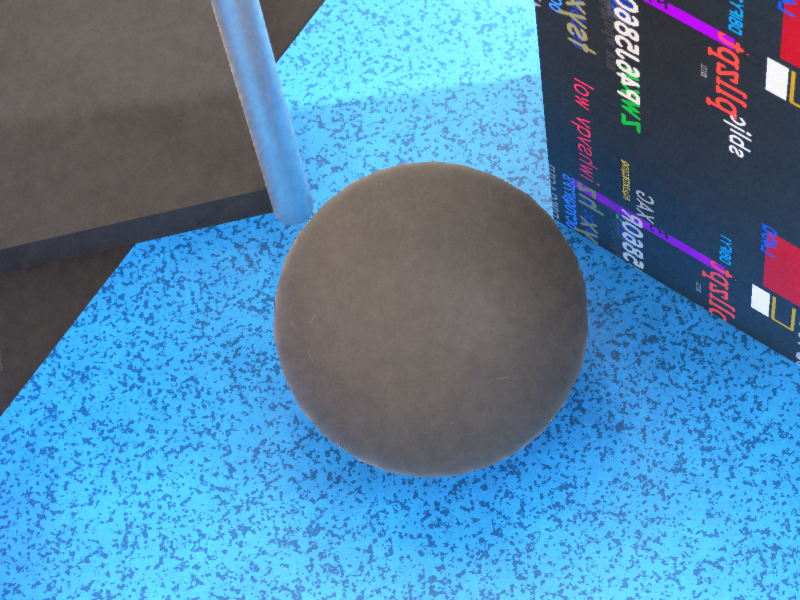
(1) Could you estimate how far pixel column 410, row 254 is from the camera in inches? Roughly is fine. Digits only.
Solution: 18
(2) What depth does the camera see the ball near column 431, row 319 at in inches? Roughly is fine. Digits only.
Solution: 18
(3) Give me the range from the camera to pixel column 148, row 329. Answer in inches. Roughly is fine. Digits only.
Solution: 21
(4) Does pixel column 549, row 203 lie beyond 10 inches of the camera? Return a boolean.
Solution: true
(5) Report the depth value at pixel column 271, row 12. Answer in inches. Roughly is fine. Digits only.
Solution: 23
